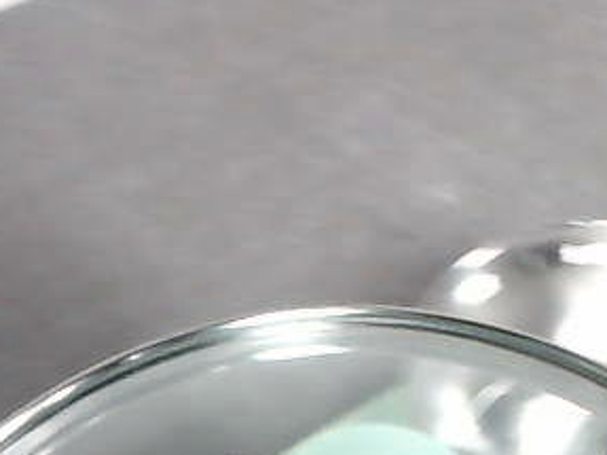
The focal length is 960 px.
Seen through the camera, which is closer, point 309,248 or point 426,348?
point 426,348

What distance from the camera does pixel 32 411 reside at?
17.0 cm

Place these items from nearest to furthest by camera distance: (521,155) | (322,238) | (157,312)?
(157,312) → (322,238) → (521,155)

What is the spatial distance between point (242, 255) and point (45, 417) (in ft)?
1.135

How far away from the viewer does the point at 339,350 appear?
0.187 m

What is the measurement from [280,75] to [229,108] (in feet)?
0.139

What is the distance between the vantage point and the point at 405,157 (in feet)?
1.842

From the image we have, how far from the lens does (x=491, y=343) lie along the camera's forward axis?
18.5 centimetres

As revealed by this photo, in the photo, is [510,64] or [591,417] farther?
[510,64]

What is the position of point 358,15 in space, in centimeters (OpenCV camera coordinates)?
(3.6, -13.8, 63.8)

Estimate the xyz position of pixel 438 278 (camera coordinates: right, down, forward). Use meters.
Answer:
(0.072, 0.027, 0.509)

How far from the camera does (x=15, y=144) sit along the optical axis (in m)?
0.561

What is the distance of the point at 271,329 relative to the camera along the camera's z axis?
0.185 m

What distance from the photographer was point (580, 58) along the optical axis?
618 millimetres

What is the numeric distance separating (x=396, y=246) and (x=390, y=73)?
0.446ft

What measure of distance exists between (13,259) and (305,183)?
0.527 ft

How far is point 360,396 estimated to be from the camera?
7.33 inches

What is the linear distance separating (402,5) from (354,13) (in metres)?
0.034

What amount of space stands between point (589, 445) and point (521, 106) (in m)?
0.433

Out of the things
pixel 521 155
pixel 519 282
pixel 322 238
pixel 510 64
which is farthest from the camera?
pixel 510 64

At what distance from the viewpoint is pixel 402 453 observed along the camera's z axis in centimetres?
11.2

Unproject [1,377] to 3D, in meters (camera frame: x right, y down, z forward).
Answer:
(-0.144, 0.072, 0.467)

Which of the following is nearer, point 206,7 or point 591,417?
point 591,417
